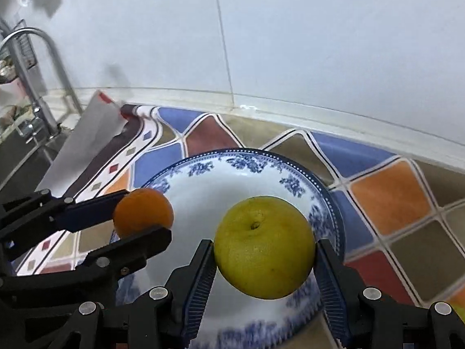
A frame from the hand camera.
Please tell me the depth of the coloured diamond-pattern mat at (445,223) as seen from the camera. Report lengths in m.
=> I'd estimate 0.206 meters.
Do you know how wide the yellow-green apple is? Report lengths in m.
=> About 0.047 meters, judging by the image.
If you measured from the camera, would the orange or the yellow-green apple be closer?
=> Should be the yellow-green apple.
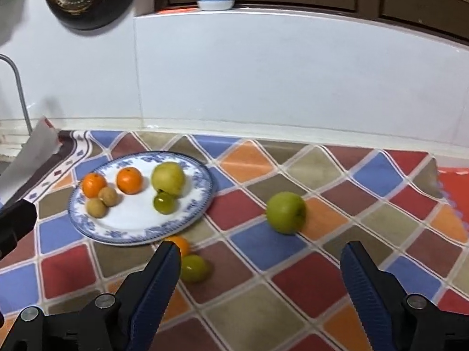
Please tell me the depth of the green apple as seen from the camera. Report lengths in m.
=> I'd estimate 0.317 meters.
Do you know how wide the green apple is? Report lengths in m.
=> About 0.048 meters, judging by the image.
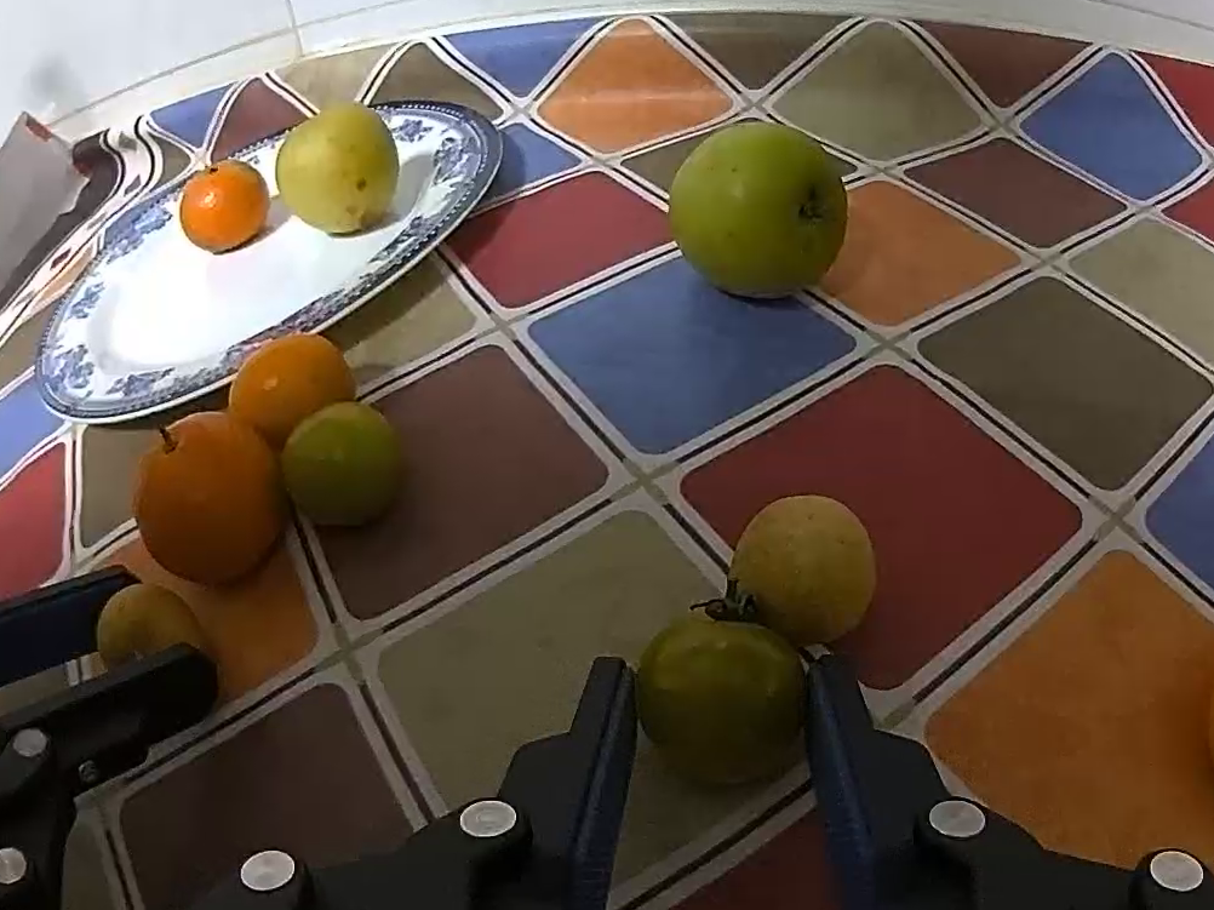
Please tell me the depth of the green apple as seen from the camera. Report lengths in m.
=> I'd estimate 0.182 meters.
